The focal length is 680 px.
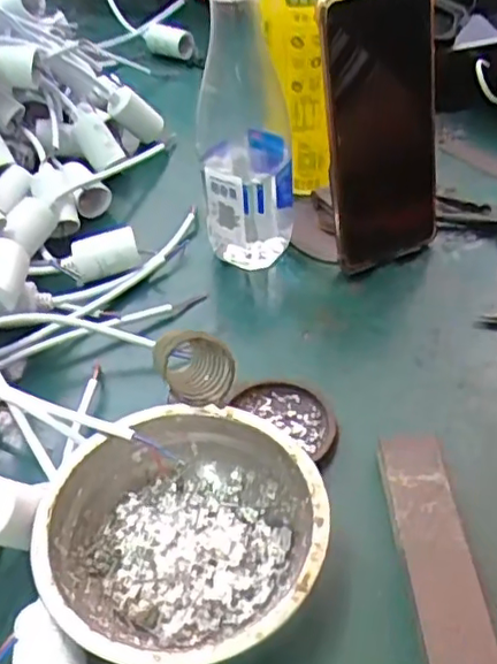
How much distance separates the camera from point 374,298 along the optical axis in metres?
0.446

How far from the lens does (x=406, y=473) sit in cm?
33.6

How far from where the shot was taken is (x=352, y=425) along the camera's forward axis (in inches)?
14.79

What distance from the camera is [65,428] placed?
13.93 inches

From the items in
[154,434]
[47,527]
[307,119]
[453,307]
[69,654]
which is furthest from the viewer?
[307,119]

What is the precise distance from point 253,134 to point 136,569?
11.10 inches

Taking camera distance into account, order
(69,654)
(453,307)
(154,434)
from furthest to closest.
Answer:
(453,307) > (154,434) > (69,654)

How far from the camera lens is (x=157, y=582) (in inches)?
12.09

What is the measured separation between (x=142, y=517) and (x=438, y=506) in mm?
143

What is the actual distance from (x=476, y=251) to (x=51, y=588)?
0.338m

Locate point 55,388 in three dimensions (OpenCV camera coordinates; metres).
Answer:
(-0.122, 0.036, 0.434)

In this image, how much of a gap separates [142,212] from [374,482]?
30.2cm

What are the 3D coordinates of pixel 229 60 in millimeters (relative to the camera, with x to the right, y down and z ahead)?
(-11, -159, 409)

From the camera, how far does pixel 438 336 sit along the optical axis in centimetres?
41.9

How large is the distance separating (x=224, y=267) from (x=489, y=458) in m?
0.222

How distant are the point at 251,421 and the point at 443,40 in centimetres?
32.6

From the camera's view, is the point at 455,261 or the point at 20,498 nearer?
the point at 20,498

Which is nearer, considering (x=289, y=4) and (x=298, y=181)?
(x=289, y=4)

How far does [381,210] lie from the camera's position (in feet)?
1.970

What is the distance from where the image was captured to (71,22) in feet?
2.411

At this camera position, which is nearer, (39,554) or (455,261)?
(39,554)

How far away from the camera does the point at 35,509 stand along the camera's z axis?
305mm

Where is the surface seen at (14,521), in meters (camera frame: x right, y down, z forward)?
(-0.103, 0.084, 0.300)
